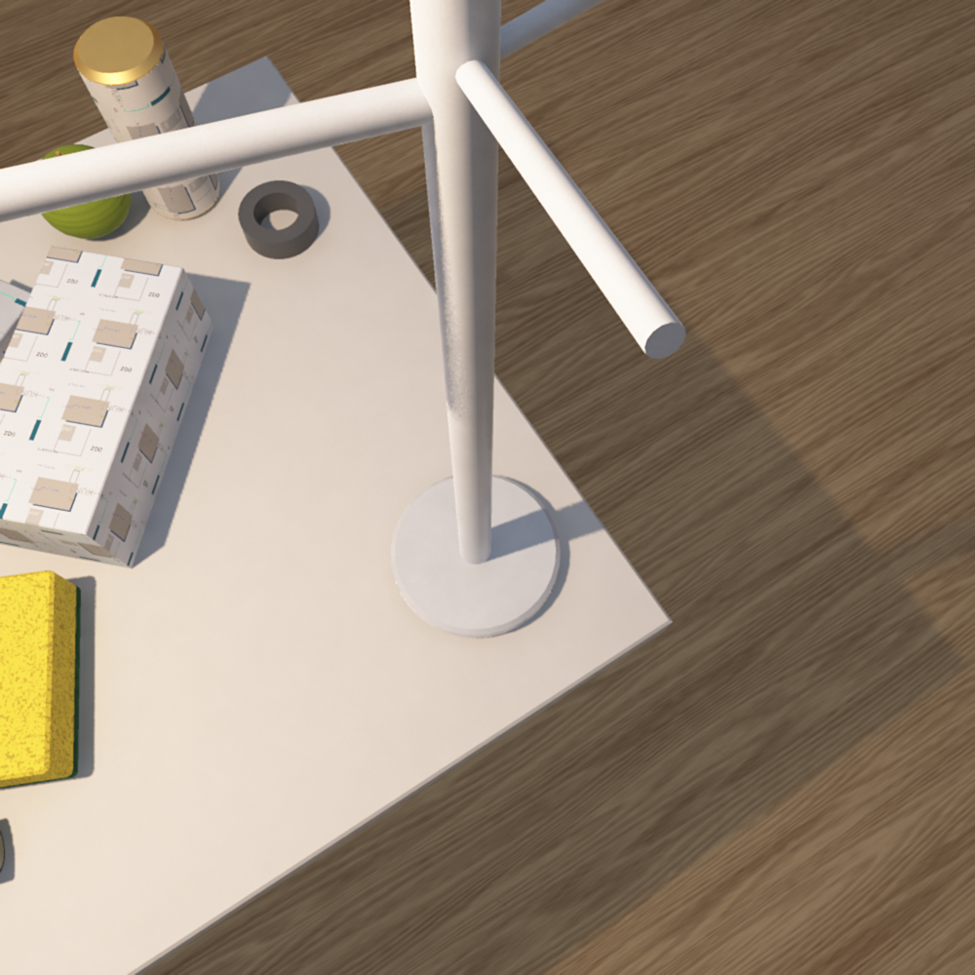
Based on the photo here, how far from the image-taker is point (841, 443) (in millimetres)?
1526

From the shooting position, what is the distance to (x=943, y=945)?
1254 millimetres

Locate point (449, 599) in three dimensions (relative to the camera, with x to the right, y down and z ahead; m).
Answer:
(-0.022, 0.067, 0.541)

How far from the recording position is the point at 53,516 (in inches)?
19.71

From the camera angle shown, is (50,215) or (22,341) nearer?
(22,341)

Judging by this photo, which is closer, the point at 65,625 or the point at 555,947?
the point at 65,625

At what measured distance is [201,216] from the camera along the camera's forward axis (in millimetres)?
657

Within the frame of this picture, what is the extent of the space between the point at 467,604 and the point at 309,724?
116 millimetres

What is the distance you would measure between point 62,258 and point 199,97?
21.2 cm

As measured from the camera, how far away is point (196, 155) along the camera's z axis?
7.76 inches

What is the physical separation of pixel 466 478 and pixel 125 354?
0.249 meters

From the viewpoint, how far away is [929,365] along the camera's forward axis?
1580mm

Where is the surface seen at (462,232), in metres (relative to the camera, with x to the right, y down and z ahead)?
(-0.007, -0.069, 0.247)

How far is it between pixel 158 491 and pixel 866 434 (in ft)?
4.202

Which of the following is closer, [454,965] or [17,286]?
[17,286]

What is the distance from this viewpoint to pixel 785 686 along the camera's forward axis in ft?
4.530

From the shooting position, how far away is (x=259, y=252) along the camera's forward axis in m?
0.642
